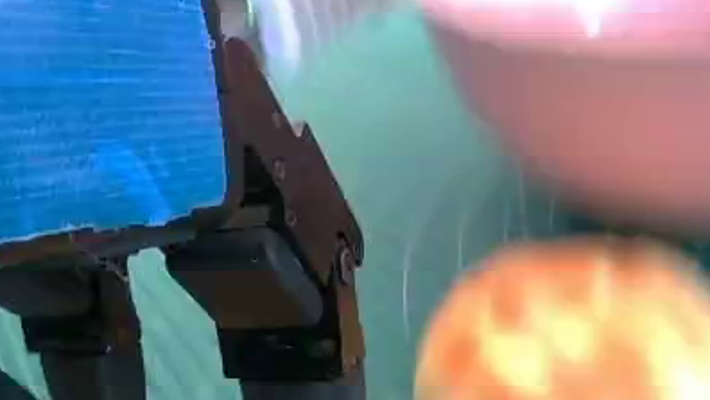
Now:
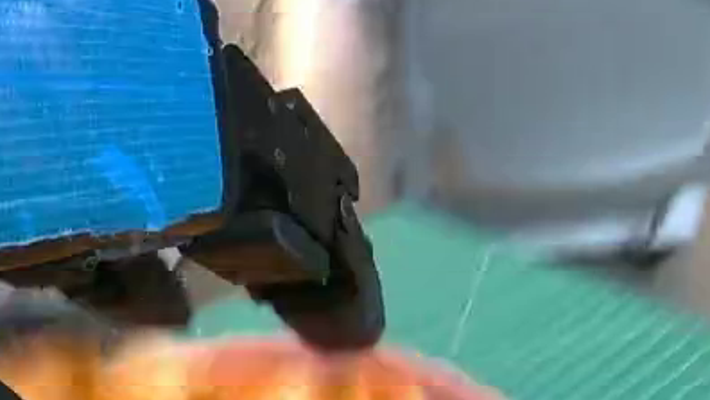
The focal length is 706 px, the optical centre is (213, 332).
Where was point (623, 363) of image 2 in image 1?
out of view
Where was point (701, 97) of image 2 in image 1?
out of view
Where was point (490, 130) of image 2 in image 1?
out of view
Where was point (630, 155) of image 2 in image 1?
out of view
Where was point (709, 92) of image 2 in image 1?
out of view
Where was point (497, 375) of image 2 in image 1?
out of view
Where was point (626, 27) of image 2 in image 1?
out of view
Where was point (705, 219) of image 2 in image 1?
out of view
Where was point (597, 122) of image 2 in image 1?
out of view
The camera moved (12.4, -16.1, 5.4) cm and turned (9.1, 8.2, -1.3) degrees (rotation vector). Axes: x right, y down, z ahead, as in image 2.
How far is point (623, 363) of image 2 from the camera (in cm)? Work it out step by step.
Match in image 1: out of view, so can't triangulate
Depth ≈ 33.9 cm
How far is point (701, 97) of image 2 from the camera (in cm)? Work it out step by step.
Match in image 1: out of view, so can't triangulate
Depth ≈ 88.0 cm
